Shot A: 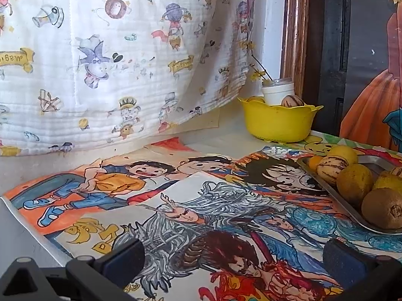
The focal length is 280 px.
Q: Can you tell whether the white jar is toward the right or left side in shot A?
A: right
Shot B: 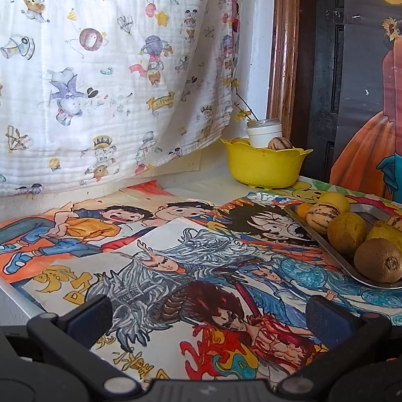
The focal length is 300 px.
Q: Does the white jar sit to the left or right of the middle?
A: right
